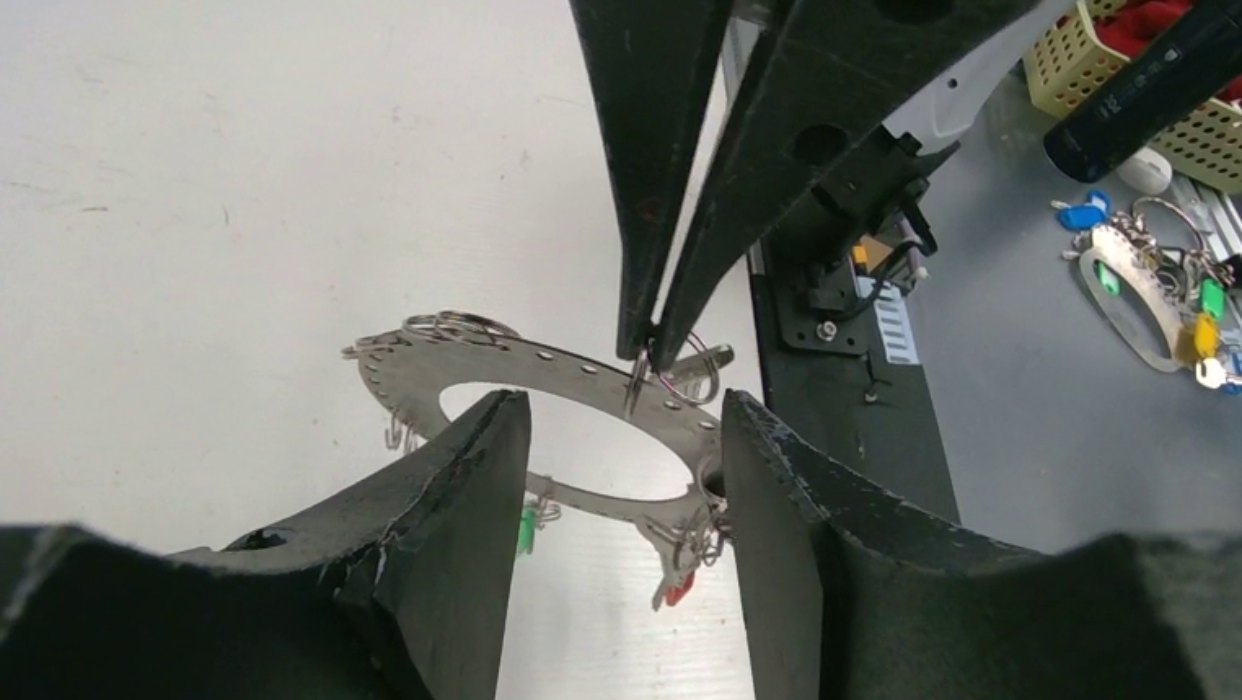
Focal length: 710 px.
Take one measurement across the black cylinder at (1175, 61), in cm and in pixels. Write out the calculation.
Actual size ≈ 6.6 cm
Endpoints: (1156, 39), (1207, 98)
Size in pixels = √((1207 - 1156)² + (98 - 39)²) = 78 px
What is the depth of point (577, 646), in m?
0.365
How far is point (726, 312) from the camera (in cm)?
49.2
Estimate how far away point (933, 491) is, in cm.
46.8
